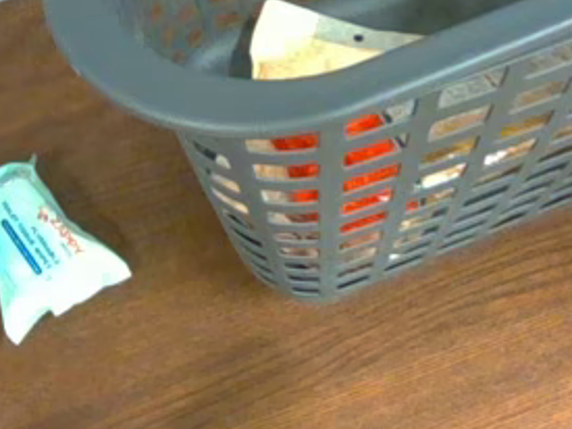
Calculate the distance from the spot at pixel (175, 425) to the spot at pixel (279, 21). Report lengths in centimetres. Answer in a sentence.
In the real scene, the spot at pixel (175, 425) and the spot at pixel (279, 21) are separated by 28.9cm, point to point.
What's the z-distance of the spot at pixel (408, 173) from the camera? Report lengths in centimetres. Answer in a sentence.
The distance from the camera to the spot at pixel (408, 173) is 28.2cm.
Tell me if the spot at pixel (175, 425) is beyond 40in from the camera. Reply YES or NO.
NO
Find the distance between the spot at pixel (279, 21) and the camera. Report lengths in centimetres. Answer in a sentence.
The camera sees the spot at pixel (279, 21) at a depth of 49.7cm.
